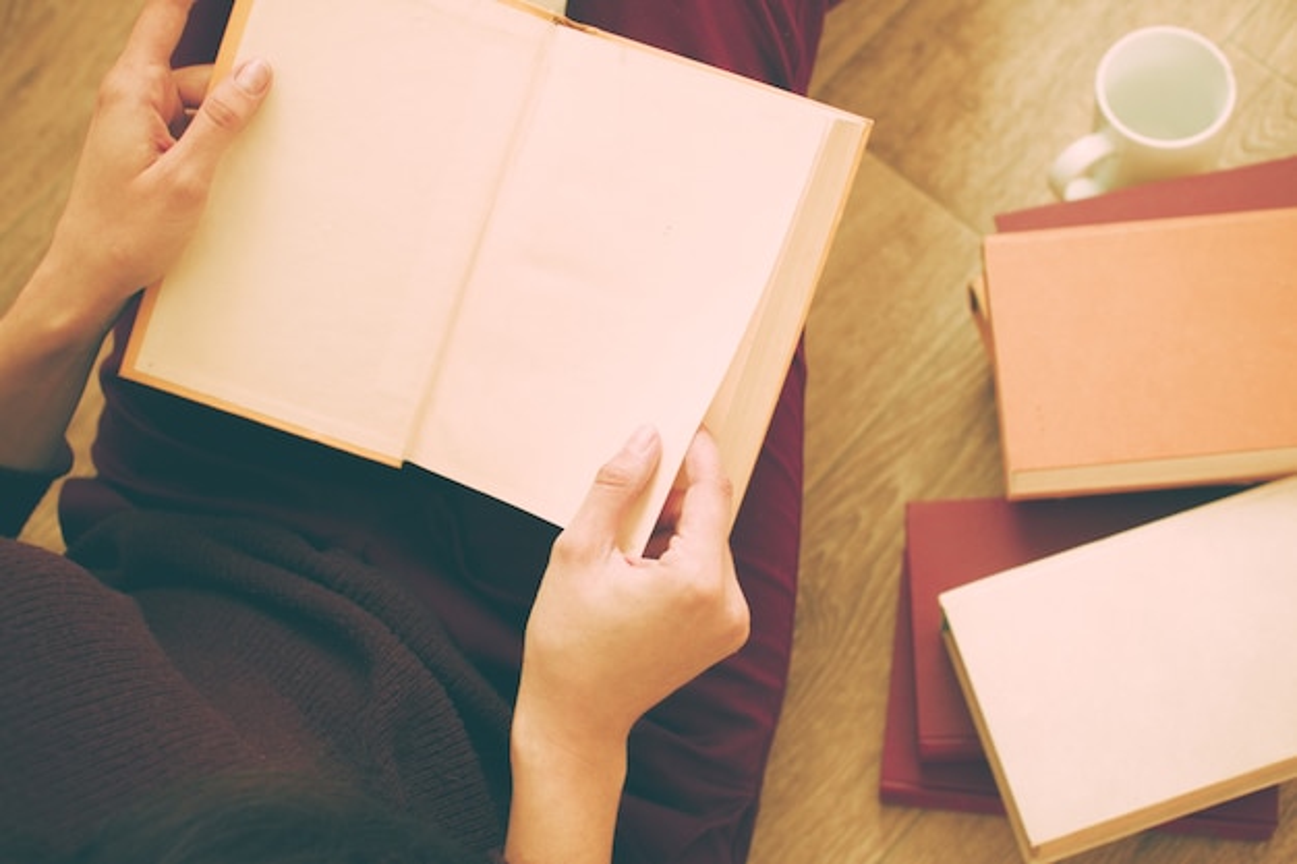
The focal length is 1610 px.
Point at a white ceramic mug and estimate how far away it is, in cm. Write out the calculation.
Position in the image: (1150, 112)
Edge pixels: (1065, 197), (1217, 48)
Apparent size = √((1217 − 1065)² + (197 − 48)²) = 213 px
Actual size ≈ 11.4 cm
Depth = focal length × actual size ÷ apparent size = 1610 × 11.4 ÷ 213 = 86.2 cm
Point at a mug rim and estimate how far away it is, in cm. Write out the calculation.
Position in the image: (1146, 137)
Edge pixels: (1094, 75), (1235, 98)
Apparent size = √((1235 − 1094)² + (98 − 75)²) = 143 px
Actual size ≈ 7.4 cm
Depth = focal length × actual size ÷ apparent size = 1610 × 7.4 ÷ 143 = 83.3 cm
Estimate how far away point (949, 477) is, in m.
0.93
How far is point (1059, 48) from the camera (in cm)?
95.9
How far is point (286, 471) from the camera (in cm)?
74.8
